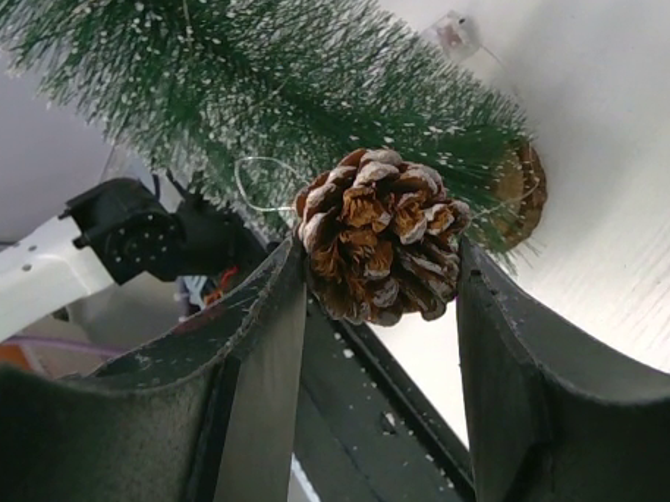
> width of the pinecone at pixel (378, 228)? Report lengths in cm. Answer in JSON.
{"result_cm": 3.7}
